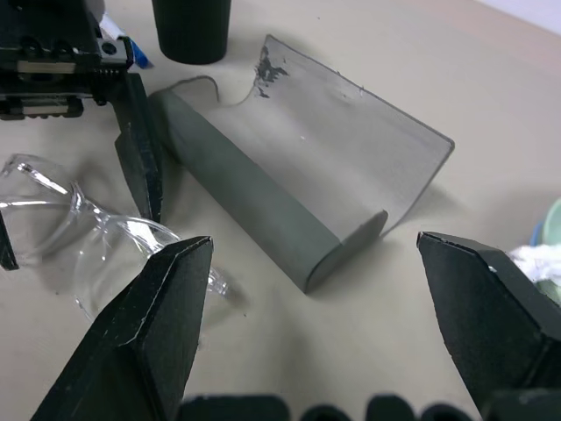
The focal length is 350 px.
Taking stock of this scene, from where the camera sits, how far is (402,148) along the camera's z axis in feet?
0.59

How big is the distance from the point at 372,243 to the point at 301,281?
5.1cm

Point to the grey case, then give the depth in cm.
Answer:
[263, 202], 15.8 cm

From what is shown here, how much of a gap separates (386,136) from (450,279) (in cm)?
11.9

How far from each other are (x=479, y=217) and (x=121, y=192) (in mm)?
205

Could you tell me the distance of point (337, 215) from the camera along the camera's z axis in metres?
0.19

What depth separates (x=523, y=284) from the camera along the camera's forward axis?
0.07 metres

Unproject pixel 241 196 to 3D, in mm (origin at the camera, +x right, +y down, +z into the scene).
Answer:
(-16, -6, 163)

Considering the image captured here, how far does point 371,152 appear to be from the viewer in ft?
0.64

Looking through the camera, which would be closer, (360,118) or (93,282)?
(93,282)

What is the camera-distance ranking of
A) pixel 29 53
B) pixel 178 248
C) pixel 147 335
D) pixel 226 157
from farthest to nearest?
pixel 226 157
pixel 29 53
pixel 178 248
pixel 147 335

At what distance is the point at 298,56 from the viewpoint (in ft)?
0.68

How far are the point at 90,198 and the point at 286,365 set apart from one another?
12.3 cm

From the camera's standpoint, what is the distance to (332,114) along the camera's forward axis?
8.19 inches

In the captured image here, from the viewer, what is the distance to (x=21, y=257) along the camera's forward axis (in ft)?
0.50

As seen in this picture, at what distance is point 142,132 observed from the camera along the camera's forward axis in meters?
0.16

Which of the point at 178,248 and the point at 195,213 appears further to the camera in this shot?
the point at 195,213

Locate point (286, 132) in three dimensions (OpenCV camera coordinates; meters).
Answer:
(0.007, -0.050, 0.224)
